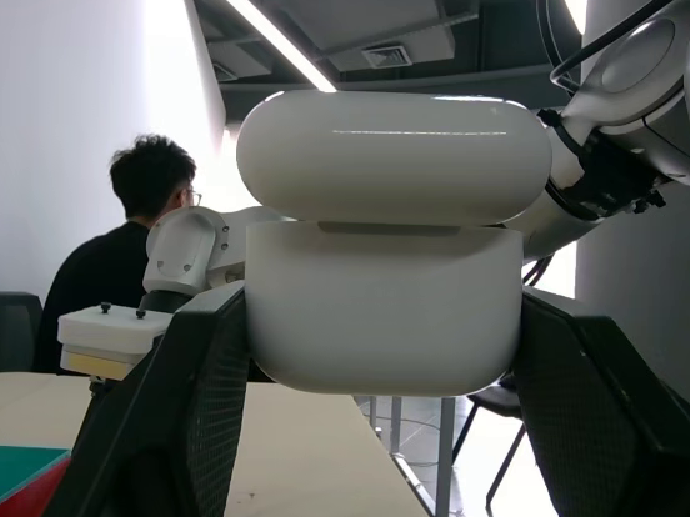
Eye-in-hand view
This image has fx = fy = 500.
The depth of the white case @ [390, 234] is 8.8 cm.
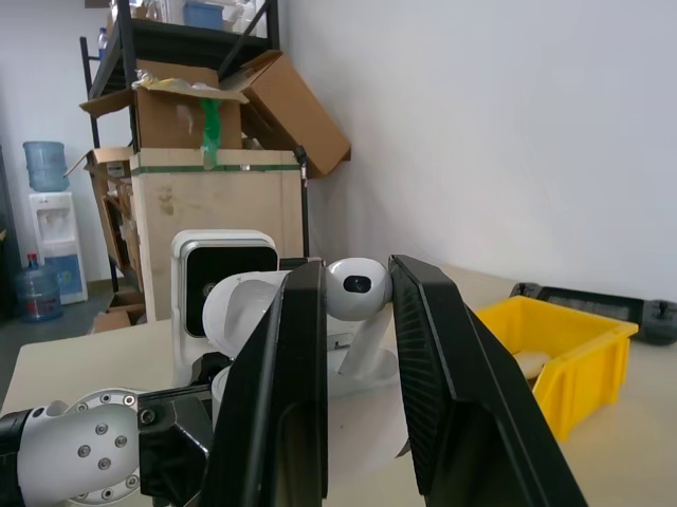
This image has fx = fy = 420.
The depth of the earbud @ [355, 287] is 9.6 cm.
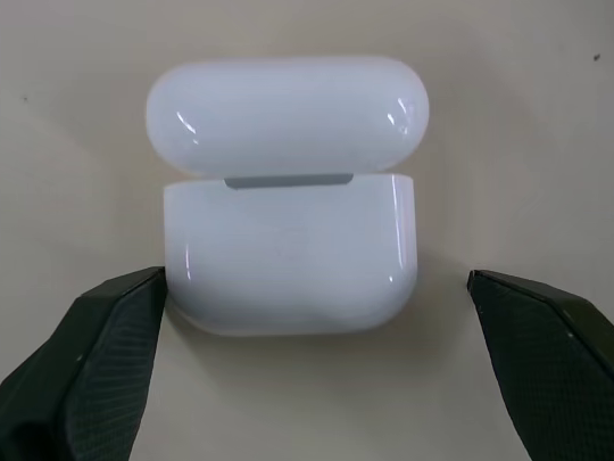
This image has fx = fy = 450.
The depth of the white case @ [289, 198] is 9.0 cm.
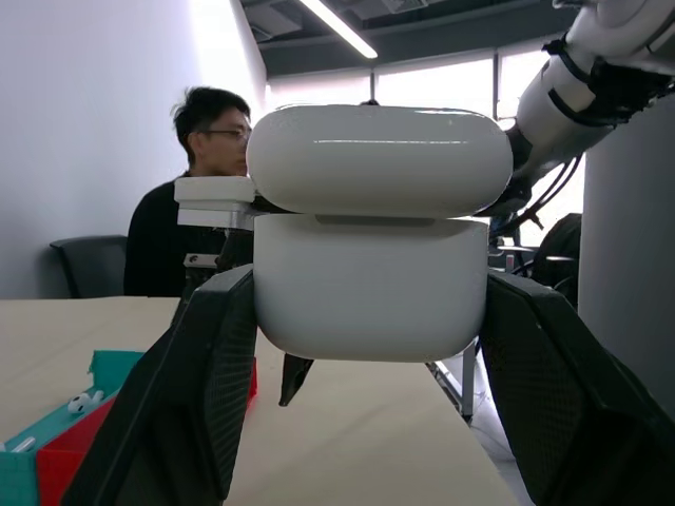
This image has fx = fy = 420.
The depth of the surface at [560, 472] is 6.3 cm.
